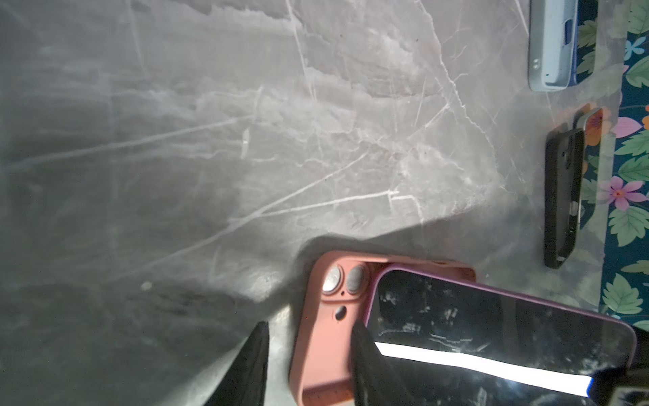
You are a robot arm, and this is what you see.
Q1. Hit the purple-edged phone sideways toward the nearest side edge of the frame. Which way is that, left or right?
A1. right

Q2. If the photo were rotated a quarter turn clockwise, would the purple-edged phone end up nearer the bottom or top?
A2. bottom

